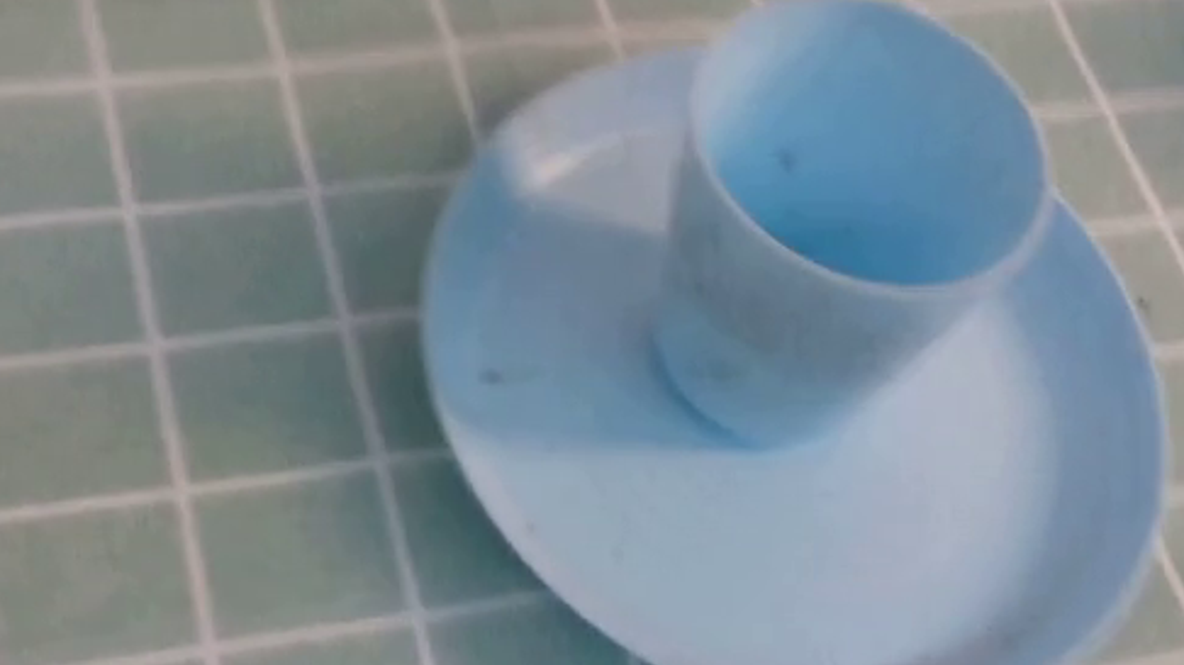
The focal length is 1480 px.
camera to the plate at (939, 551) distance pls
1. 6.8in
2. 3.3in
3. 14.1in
3

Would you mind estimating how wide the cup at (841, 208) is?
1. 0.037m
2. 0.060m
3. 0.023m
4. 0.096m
4

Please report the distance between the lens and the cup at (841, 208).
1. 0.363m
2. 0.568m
1

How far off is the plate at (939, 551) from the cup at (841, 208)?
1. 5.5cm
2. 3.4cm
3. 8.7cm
3

